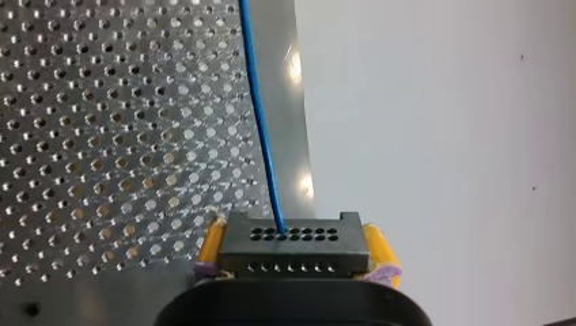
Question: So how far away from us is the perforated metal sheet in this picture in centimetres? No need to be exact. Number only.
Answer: 36

